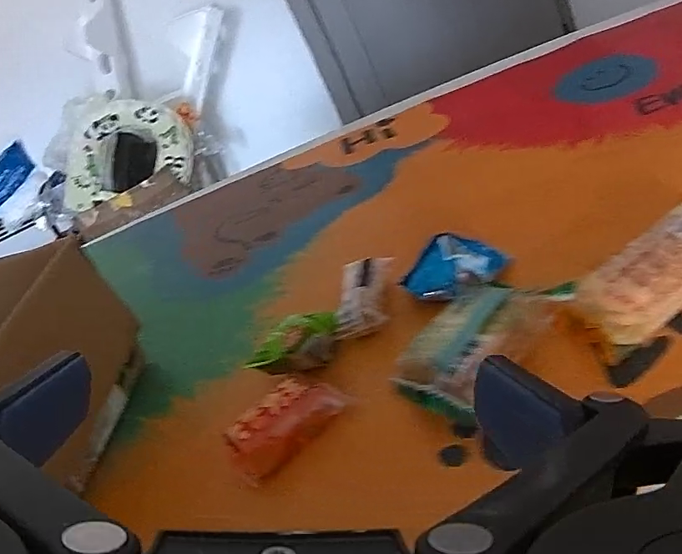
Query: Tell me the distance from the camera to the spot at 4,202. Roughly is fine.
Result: 198 centimetres
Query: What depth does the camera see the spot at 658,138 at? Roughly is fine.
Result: 37 centimetres
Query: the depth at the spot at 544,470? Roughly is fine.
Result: 7 centimetres
